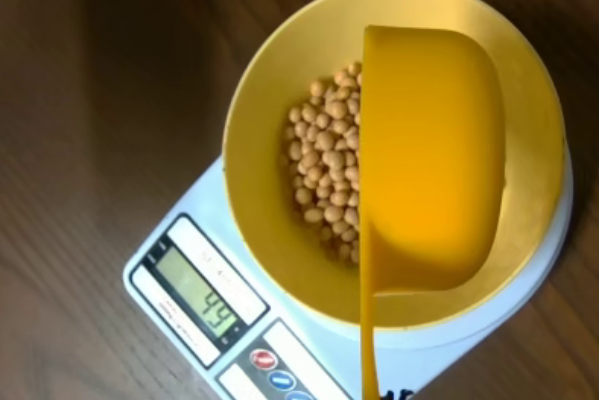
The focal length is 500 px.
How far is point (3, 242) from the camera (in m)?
0.296
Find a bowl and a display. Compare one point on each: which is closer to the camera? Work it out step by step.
Bowl: at (312, 44), depth ≈ 18.1 cm
Display: at (174, 266), depth ≈ 26.0 cm
Depths: 18.1 < 26.0
Closer to the camera: bowl
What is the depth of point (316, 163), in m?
0.201
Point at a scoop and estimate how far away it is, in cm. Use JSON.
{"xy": [417, 175], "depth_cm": 10.1}
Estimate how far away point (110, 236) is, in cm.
28.3
